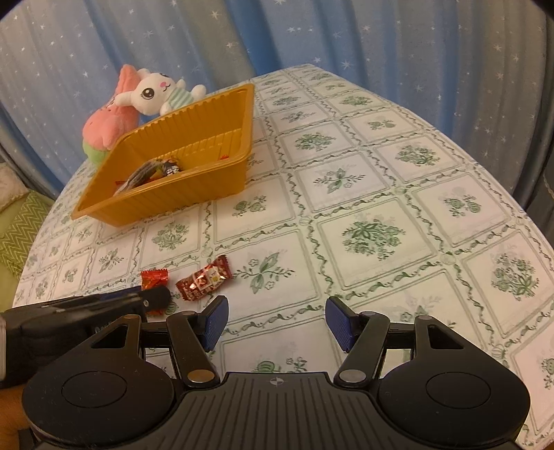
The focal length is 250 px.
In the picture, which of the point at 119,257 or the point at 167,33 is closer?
the point at 119,257

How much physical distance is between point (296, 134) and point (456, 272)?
0.273 metres

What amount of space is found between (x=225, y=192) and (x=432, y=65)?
2.463 ft

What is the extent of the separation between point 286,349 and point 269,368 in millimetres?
18

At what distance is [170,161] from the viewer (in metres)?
0.338

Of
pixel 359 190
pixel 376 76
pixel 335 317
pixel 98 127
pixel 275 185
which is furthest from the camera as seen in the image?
pixel 376 76

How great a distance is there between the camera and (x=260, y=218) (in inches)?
10.19

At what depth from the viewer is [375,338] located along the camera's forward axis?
0.074 m

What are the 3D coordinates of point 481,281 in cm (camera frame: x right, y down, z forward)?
(15.9, 3.3, 15.2)

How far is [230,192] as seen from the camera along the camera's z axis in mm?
291

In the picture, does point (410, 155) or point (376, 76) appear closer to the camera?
point (410, 155)

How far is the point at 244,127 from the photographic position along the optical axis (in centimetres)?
26.2

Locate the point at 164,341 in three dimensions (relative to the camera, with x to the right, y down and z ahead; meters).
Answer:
(-0.040, 0.037, 0.082)

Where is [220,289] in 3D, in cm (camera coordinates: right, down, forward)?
(-4.8, 4.3, 21.8)

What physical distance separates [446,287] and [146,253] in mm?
300

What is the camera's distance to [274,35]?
58.7cm

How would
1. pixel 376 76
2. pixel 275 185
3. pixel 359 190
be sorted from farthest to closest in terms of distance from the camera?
pixel 376 76, pixel 275 185, pixel 359 190

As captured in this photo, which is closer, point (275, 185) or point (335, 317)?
point (335, 317)

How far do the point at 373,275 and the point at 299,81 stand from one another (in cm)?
49.6

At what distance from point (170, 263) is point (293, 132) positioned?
0.245 m

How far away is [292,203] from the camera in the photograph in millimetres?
260

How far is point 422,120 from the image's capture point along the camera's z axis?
0.983ft

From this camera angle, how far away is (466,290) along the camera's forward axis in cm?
15.3
